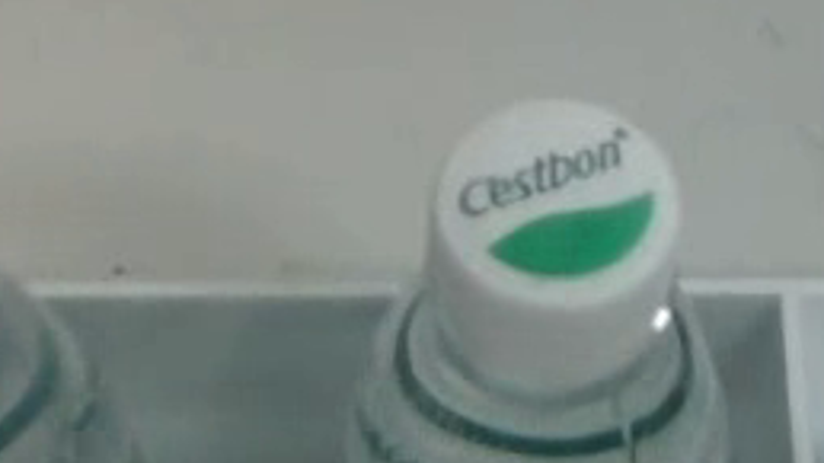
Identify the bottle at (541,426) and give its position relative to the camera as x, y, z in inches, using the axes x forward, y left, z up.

(10.4, 0.1, 0.3)

